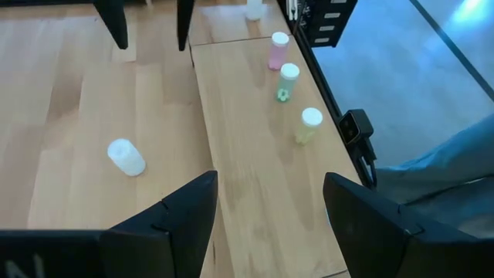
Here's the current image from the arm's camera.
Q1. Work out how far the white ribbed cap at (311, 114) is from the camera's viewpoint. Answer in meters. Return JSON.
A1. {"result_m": 0.323}

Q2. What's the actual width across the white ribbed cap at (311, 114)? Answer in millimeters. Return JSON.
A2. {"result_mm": 27}

